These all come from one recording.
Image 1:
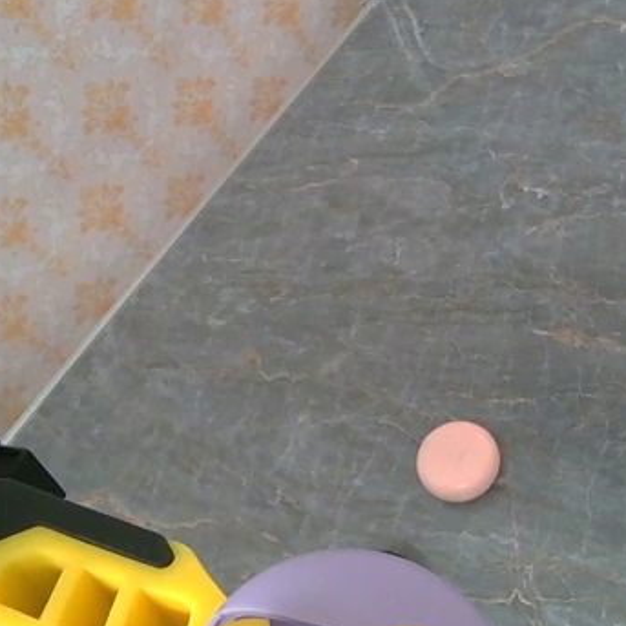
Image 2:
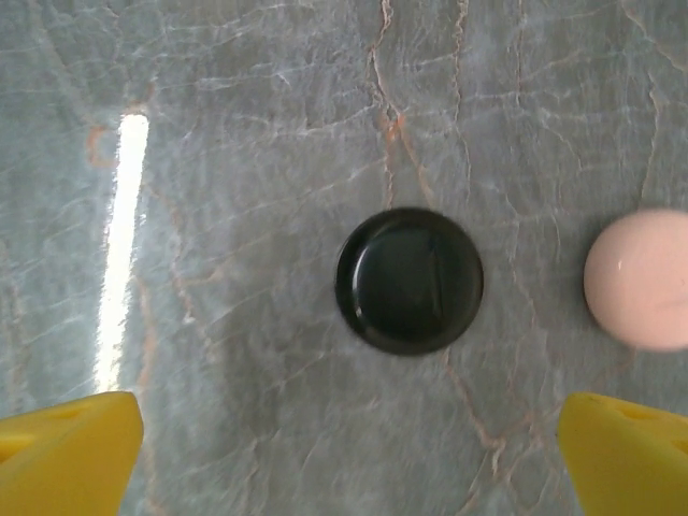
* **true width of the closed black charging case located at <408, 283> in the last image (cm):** 5
